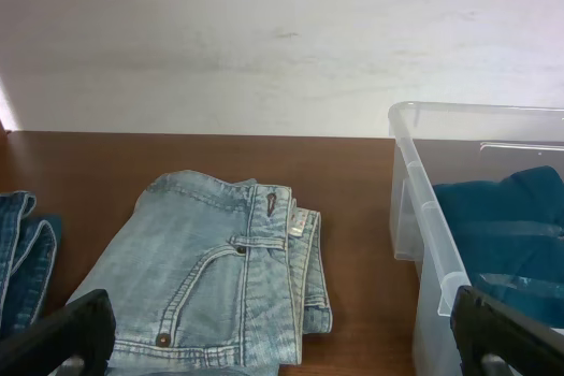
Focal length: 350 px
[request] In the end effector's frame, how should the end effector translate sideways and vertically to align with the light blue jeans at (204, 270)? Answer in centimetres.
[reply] left by 6.9 centimetres; down by 12.5 centimetres
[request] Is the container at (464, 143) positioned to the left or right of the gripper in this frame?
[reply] right
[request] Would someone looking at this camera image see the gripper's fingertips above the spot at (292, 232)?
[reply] no
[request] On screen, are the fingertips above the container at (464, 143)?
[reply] no
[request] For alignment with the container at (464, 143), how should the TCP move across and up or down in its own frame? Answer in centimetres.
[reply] right by 18.6 centimetres; down by 4.9 centimetres
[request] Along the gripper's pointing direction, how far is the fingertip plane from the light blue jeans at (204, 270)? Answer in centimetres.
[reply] 16.4 centimetres
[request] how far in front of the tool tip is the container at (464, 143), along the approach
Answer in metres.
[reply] 0.272 metres
